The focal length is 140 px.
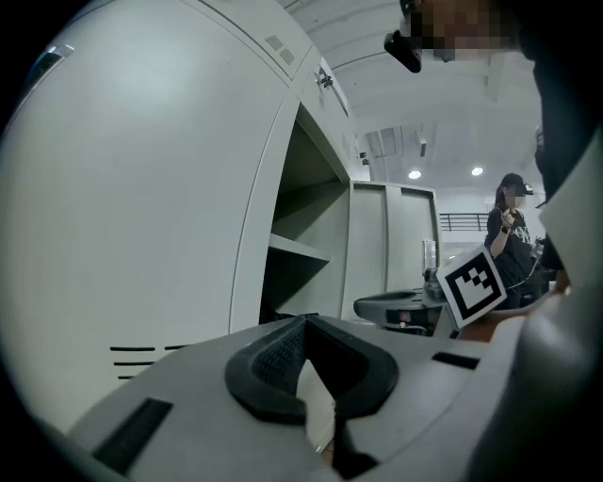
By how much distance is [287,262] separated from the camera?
0.446 metres

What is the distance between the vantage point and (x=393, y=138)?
3359 millimetres

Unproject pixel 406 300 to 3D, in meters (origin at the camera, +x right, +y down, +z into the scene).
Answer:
(0.144, 0.082, 0.163)

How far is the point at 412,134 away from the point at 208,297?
17.801 ft

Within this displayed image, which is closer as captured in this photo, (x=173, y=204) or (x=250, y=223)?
(x=173, y=204)

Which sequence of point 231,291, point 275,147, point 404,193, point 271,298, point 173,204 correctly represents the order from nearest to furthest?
point 173,204 < point 231,291 < point 275,147 < point 404,193 < point 271,298

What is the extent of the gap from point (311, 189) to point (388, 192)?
0.242m

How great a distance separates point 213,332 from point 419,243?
43.4 cm

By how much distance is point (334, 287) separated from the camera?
349 millimetres

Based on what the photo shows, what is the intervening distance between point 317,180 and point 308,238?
0.602 ft

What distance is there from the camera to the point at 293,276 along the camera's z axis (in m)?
0.424

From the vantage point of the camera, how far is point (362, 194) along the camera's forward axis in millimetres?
364

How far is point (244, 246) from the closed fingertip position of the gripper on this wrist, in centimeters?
7.4

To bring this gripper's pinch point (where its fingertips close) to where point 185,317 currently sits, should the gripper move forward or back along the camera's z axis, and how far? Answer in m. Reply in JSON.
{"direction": "back", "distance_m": 0.040}

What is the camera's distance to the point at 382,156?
13.625 ft

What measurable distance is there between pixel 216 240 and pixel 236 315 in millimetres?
62

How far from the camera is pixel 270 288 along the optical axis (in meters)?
0.463

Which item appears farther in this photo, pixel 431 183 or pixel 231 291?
pixel 431 183

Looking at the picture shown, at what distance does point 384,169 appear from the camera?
4.595m

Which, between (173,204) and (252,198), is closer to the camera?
(173,204)

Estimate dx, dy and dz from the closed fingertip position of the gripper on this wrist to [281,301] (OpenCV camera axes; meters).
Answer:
(-0.077, 0.139, 0.320)

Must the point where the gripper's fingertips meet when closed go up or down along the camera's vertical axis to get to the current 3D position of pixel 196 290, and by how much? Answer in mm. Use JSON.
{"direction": "up", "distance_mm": 21}

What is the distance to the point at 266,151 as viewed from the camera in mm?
127

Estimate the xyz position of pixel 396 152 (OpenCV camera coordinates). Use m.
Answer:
(3.116, -3.005, 3.783)

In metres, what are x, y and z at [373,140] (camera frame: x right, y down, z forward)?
(2.217, -3.178, 3.640)

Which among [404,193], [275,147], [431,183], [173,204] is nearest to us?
[173,204]

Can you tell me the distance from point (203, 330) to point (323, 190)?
44.3 cm
